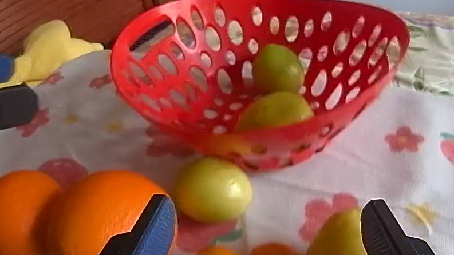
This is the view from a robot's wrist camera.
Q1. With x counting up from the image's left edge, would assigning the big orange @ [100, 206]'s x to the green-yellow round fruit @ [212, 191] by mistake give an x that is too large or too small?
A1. too small

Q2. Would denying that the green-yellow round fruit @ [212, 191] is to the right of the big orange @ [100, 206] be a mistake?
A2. yes

